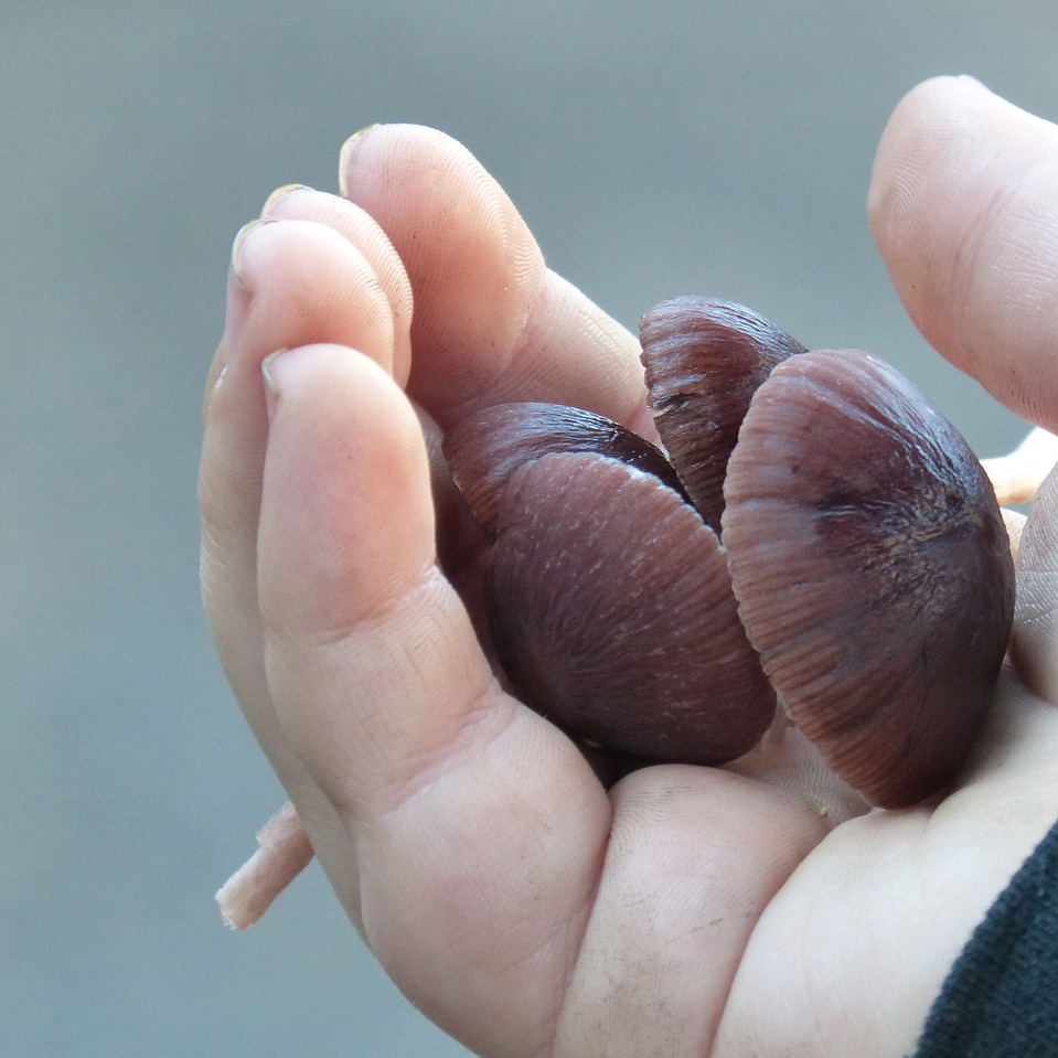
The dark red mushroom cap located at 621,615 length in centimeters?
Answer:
2.4
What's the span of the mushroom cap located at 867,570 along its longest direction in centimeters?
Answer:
2.8
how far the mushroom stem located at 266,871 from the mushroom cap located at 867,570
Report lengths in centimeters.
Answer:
5.4
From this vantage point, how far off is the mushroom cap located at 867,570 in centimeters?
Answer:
11.0
